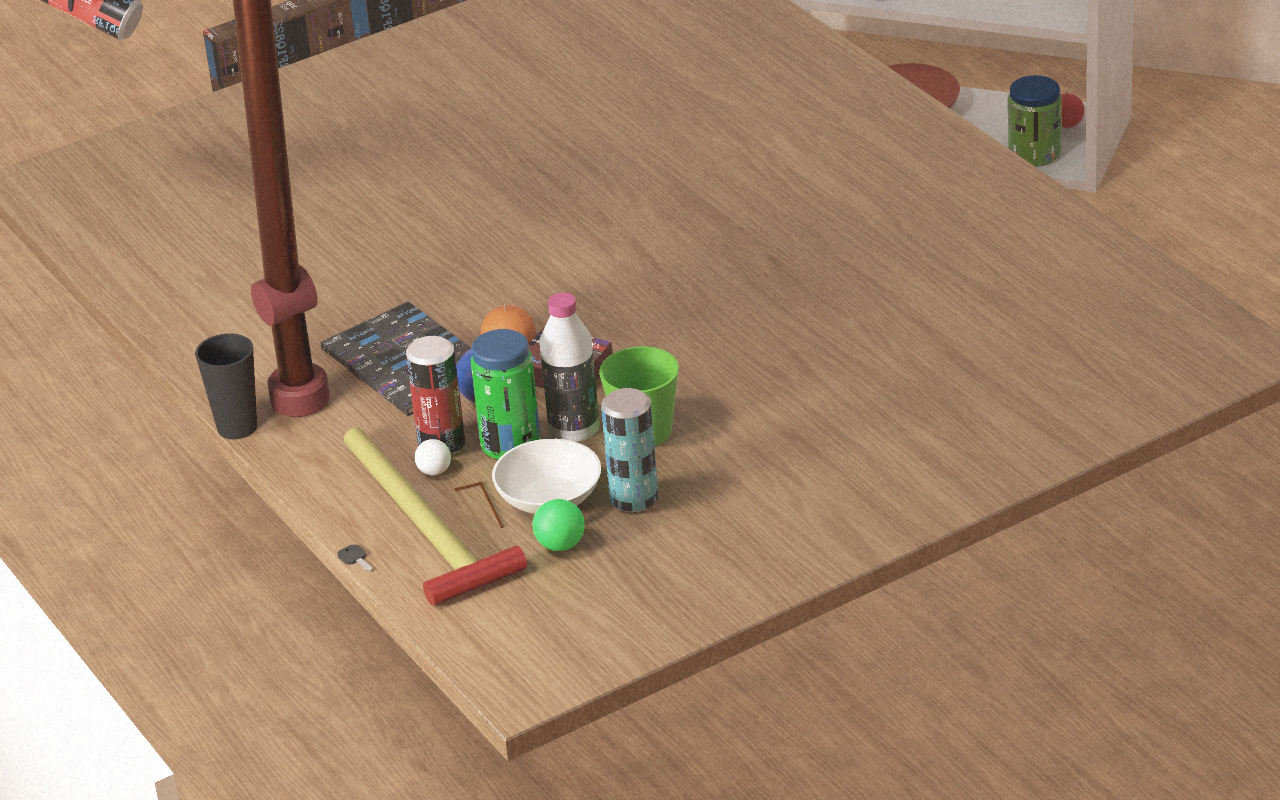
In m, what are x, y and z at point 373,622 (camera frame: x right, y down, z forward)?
(-0.377, 0.315, 4.832)

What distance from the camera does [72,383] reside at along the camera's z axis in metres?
5.363

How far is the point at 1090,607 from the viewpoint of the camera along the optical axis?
475.3 cm

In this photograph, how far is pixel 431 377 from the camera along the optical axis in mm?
3723

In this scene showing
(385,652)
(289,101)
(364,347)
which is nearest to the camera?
(364,347)

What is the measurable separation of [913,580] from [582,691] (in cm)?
144.3

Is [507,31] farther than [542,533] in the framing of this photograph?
Yes

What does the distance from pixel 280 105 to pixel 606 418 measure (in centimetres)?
48.3

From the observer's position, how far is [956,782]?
14.703 ft

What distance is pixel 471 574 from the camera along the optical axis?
141.04 inches

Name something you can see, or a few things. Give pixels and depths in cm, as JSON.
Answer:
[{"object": "hammer", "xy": [435, 529], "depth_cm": 364.8}]

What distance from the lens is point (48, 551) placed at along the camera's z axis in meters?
5.016

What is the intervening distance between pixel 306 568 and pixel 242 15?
153.2 centimetres

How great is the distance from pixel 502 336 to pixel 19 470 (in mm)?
1664

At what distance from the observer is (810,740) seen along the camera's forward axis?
14.986 ft

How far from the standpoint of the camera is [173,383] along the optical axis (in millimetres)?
3944

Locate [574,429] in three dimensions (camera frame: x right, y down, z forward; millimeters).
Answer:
(-73, 33, 3790)

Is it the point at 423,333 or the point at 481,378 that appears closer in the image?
the point at 481,378
